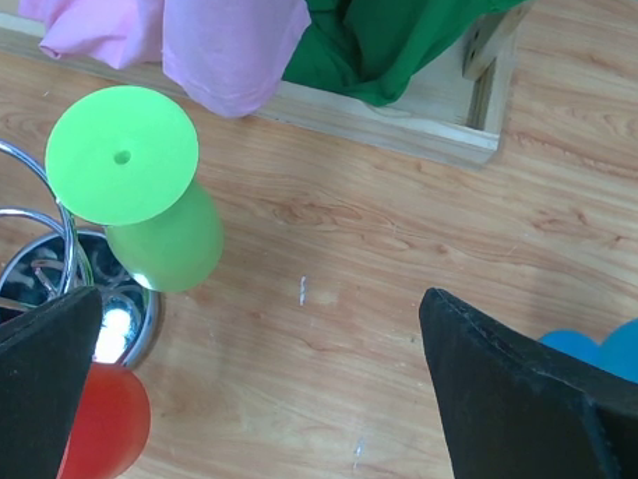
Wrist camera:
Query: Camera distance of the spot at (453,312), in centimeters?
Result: 12.9 centimeters or so.
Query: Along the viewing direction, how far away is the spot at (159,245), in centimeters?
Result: The camera is 33.7 centimeters from the spot at (159,245).
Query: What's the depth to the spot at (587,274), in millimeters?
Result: I'd estimate 525 millimeters.
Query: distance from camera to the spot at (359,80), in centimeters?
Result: 52.1 centimeters from the camera.
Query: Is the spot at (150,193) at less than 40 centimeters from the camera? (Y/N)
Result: Y.
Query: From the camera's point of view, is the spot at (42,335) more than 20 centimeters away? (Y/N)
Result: N.
